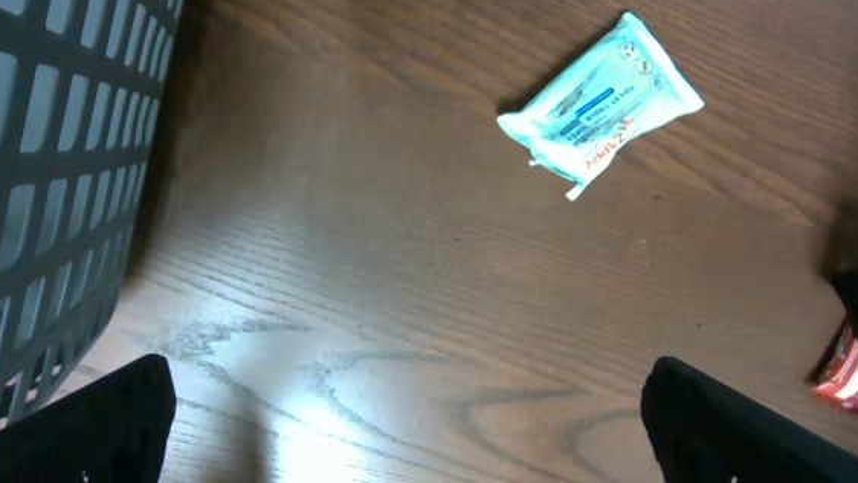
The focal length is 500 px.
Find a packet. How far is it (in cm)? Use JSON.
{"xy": [620, 92], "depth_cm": 34.1}
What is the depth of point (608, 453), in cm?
41.0
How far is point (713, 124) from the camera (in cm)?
39.3
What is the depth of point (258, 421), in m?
0.356
